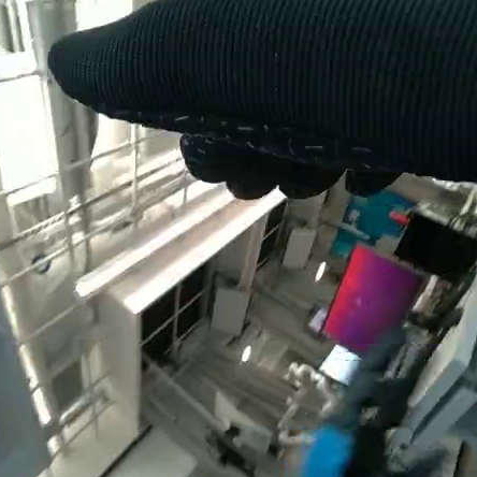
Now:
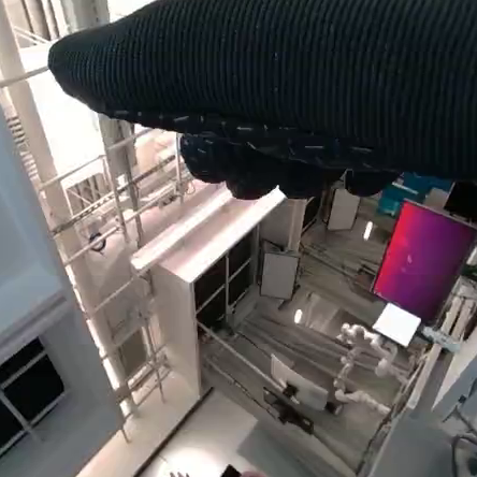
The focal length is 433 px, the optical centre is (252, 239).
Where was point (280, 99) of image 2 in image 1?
on the gripper
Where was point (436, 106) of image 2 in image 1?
on the gripper
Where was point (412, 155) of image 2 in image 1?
on the gripper
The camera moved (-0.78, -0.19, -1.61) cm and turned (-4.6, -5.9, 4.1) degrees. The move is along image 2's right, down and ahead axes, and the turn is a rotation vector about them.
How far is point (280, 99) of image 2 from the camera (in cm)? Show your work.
In image 1: it moves with the camera, so can't triangulate
Depth by eye ≈ 6.5 cm
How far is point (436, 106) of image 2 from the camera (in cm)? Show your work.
In image 1: it moves with the camera, so can't triangulate
Depth by eye ≈ 5.7 cm
